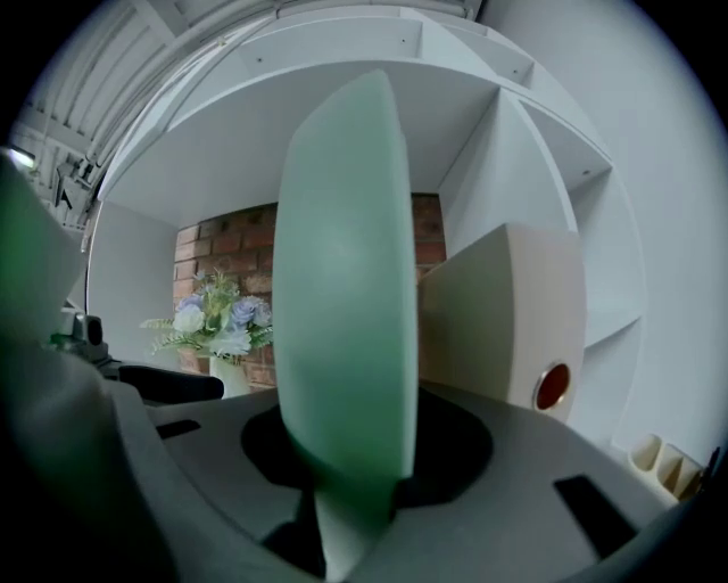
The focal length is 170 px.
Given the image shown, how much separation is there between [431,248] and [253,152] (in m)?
0.385

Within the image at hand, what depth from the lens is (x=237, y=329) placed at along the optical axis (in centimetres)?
21.6

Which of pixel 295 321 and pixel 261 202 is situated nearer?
pixel 295 321

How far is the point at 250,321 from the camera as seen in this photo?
9.48 inches

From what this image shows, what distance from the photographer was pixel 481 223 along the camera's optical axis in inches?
7.36

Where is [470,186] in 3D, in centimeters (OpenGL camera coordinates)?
(14.4, 14.8, -19.6)

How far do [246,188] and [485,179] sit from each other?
391 mm

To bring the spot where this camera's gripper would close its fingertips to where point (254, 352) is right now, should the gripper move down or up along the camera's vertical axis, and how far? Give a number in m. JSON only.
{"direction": "down", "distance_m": 0.101}

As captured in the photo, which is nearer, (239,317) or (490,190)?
(490,190)

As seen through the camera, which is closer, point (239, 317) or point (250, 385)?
point (239, 317)

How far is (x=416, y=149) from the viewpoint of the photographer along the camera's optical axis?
20.6 centimetres

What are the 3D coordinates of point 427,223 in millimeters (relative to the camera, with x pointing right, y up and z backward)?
(142, 163, -379)

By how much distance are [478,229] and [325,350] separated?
23.7 cm

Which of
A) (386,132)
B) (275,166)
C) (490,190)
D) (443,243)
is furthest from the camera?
(443,243)

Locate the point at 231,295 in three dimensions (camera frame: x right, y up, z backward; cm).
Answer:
(-23.0, -0.5, -24.7)

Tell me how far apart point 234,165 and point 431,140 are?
0.300 m

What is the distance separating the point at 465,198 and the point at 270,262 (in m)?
0.425

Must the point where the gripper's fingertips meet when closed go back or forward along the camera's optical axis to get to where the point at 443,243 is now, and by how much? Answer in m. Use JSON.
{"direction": "forward", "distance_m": 0.270}

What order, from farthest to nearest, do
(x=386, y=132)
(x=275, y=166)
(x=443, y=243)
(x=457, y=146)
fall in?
(x=443, y=243) → (x=275, y=166) → (x=457, y=146) → (x=386, y=132)

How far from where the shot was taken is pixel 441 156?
21.4cm

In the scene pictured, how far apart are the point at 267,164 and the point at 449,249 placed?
338 mm

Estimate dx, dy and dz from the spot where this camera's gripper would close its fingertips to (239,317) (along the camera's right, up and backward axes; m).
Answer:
(-0.188, 0.015, -0.119)

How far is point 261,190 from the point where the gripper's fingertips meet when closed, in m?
0.363

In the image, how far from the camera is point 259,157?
195 millimetres

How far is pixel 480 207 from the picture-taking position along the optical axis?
18.4 cm

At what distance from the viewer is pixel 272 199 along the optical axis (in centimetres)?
31.4

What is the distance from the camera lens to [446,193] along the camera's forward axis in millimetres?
269
